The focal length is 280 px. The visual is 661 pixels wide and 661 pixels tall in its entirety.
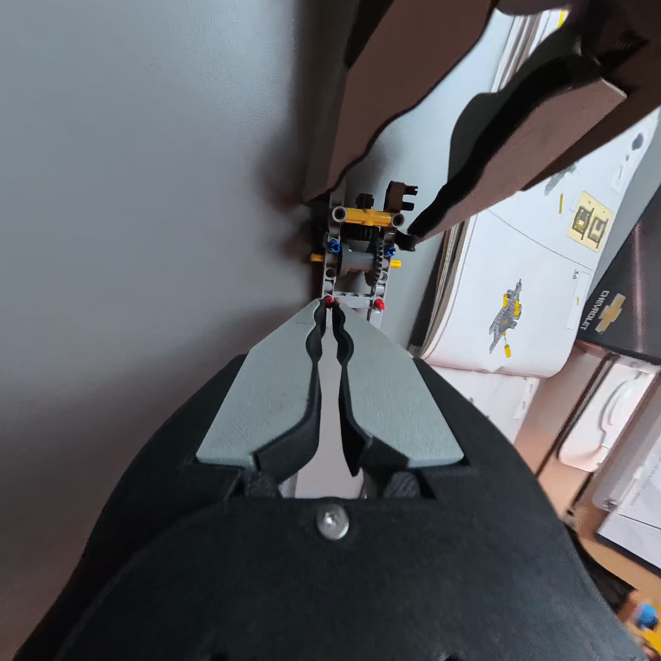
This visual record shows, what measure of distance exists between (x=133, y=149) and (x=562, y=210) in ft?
1.007

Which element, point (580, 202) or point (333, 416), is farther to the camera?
point (580, 202)

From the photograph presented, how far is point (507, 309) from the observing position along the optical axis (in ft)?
0.784

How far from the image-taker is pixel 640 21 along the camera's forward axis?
0.073 meters

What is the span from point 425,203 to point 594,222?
0.647ft

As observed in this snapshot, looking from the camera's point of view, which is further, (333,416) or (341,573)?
(333,416)

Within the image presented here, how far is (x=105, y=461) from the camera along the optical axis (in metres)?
0.153

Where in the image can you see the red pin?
(328, 300)

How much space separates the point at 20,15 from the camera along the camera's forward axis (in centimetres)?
9.7

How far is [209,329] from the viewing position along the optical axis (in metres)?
0.154

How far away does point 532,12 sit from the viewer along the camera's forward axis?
0.093 m

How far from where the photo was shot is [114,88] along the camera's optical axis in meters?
0.112

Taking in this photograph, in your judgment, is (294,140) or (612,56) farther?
(294,140)

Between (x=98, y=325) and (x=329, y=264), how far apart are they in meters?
0.119

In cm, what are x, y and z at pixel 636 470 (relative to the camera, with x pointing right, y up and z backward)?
(32.7, -14.9, -29.6)

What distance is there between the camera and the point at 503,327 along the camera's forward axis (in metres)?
0.242

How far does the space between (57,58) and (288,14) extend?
9.6cm

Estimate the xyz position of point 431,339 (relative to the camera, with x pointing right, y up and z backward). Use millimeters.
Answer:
(73, -6, -200)
